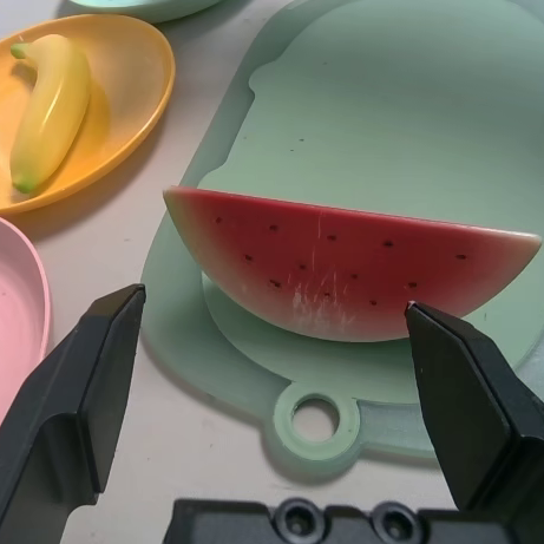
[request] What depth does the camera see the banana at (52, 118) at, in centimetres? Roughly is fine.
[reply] 30 centimetres
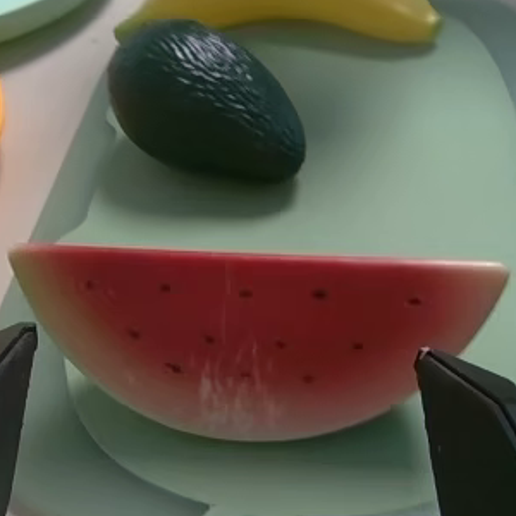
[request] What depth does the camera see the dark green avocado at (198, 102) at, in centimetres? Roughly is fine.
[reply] 27 centimetres
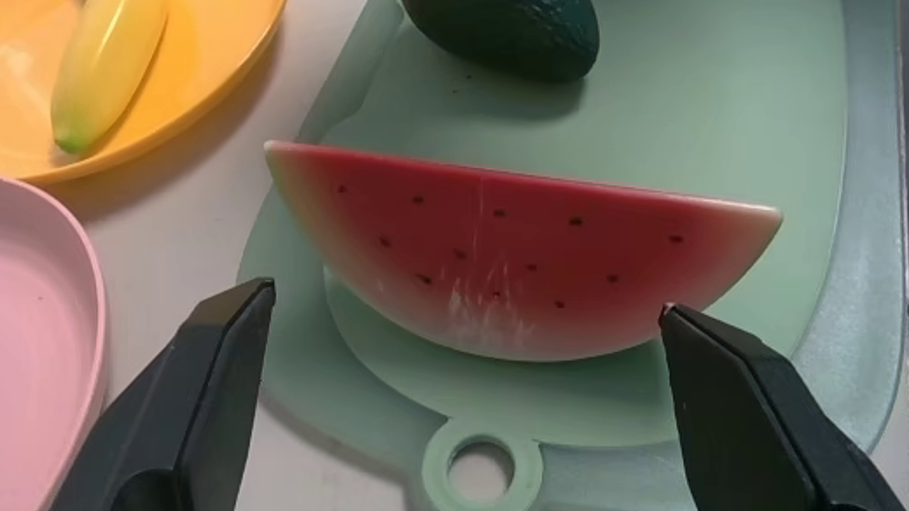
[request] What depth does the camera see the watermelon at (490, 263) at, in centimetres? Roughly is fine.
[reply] 18 centimetres
